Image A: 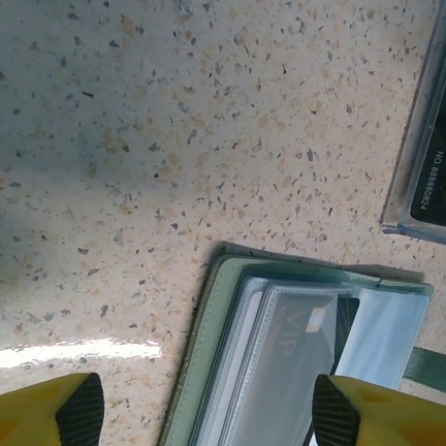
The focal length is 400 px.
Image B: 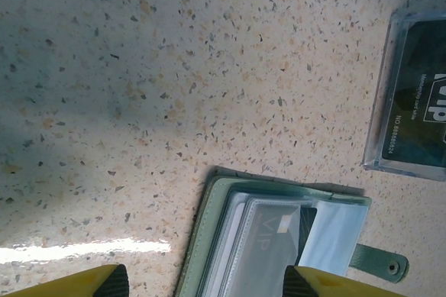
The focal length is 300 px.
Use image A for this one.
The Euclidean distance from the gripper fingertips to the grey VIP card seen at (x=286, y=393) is 8.9 cm.
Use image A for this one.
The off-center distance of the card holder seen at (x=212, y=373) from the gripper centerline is 0.2 cm right.
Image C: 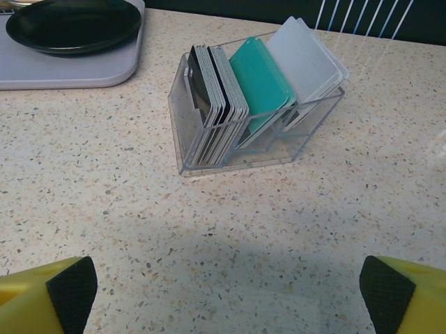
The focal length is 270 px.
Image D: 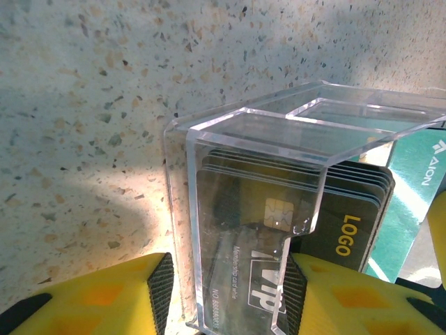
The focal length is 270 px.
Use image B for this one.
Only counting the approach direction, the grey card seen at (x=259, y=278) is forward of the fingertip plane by 5.5 cm.
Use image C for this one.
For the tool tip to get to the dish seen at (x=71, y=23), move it 19.7 cm left, 8.7 cm up and 31.9 cm forward.
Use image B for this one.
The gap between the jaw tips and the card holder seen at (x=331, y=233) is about 14.0 cm.
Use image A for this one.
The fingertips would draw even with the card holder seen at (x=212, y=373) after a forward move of 4.7 cm.
